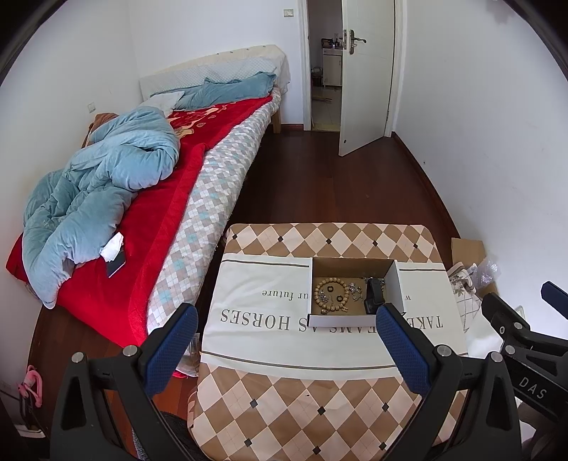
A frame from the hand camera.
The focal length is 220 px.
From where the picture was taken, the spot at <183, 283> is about 18.8 inches away.
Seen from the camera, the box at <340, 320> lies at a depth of 14.1 inches.
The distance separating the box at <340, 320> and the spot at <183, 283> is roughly 14.4 inches.
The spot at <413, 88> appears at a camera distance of 50.1 inches.
